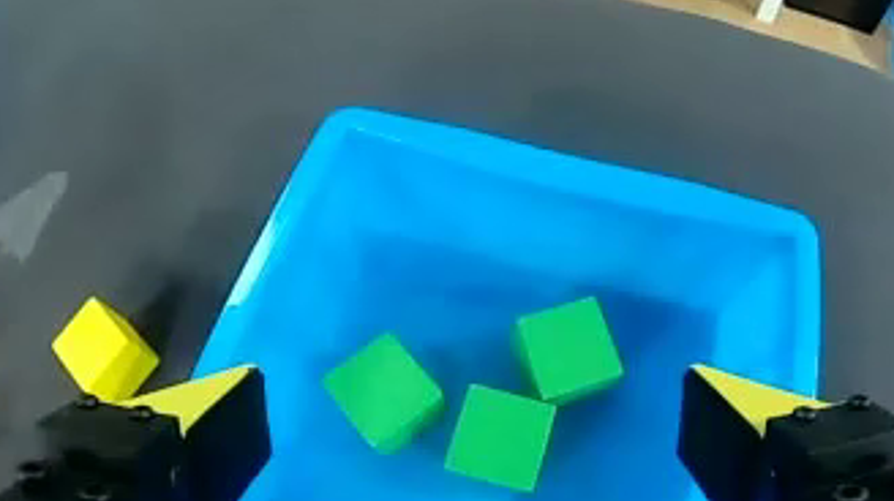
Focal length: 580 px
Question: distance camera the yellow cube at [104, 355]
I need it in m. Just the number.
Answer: 0.180

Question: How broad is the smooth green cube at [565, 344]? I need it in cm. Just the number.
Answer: 3.0

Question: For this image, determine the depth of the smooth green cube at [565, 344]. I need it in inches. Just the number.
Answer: 7.2

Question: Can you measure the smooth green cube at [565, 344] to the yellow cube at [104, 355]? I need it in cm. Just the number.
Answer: 17.6

